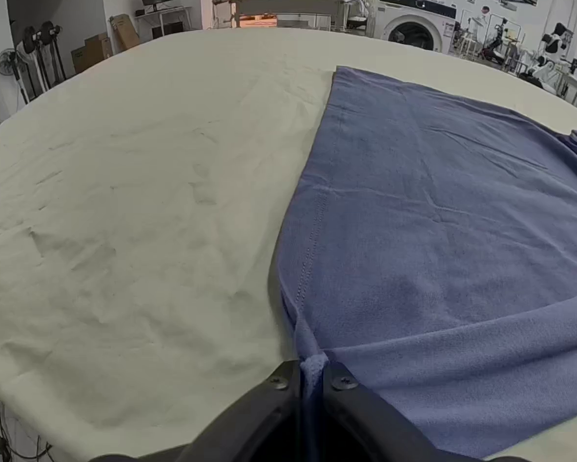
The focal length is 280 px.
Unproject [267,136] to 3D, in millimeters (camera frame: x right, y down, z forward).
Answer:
(-19, -81, 228)

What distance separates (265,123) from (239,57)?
12.59 inches

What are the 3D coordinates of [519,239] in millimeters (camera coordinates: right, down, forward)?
(167, 4, 153)

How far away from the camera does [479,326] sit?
0.11m

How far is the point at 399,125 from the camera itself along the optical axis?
10.03 inches

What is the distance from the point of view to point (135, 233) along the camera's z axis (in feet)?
0.50

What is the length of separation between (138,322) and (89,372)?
36mm

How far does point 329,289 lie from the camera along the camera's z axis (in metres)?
0.13

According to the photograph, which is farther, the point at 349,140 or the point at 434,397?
the point at 349,140

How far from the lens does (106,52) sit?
3.53 metres

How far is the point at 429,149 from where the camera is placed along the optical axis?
0.741ft

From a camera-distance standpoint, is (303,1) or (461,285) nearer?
(461,285)

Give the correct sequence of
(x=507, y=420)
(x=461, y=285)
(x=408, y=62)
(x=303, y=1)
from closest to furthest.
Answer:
1. (x=507, y=420)
2. (x=461, y=285)
3. (x=408, y=62)
4. (x=303, y=1)

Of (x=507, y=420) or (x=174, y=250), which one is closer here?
(x=507, y=420)

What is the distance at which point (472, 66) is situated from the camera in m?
0.67

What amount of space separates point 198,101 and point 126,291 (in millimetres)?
244

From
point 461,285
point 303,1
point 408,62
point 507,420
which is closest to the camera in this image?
point 507,420

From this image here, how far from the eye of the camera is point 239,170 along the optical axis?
195 mm

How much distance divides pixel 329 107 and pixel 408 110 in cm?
10.0

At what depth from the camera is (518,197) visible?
185mm

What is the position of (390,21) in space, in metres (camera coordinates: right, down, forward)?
(0.679, -1.511, 1.515)

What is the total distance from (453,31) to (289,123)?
218.0 centimetres

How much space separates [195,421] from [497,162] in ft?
1.04
